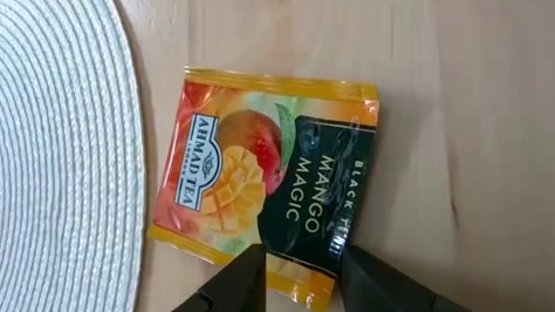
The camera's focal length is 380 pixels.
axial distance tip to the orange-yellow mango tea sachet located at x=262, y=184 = 0.5in.
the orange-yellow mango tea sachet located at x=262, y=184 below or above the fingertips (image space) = Above.
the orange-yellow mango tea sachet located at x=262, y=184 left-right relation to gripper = Left.
